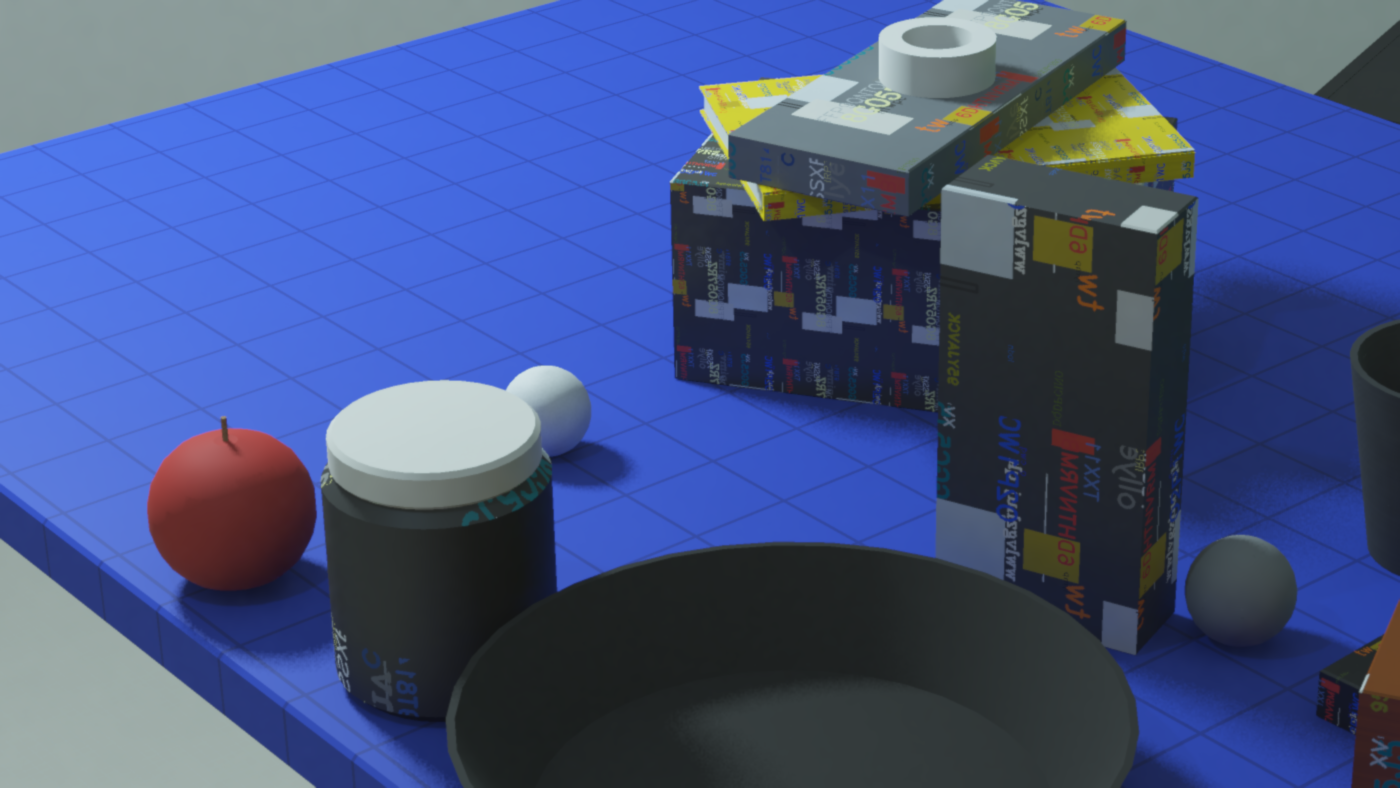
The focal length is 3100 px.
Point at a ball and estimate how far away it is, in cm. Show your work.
Pixel: (1240, 591)
Edges: (1201, 551), (1280, 630)
Span in the image = √((1280 − 1201)² + (630 − 551)²) = 112 px
True span ≈ 4.2 cm
Distance from the camera = focal length × true span ÷ span in the image = 3100 × 4.2 ÷ 112 = 116.2 cm
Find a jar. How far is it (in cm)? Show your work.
Pixel: (432, 536)
Edges: (326, 557), (554, 544)
Span in the image = √((554 − 326)² + (557 − 544)²) = 228 px
True span ≈ 8.4 cm
Distance from the camera = focal length × true span ÷ span in the image = 3100 × 8.4 ÷ 228 = 114.2 cm
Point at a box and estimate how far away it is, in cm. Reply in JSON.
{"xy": [924, 137], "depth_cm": 132.1}
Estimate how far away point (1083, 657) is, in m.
1.117
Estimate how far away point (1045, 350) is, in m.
1.158
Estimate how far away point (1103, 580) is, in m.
1.186
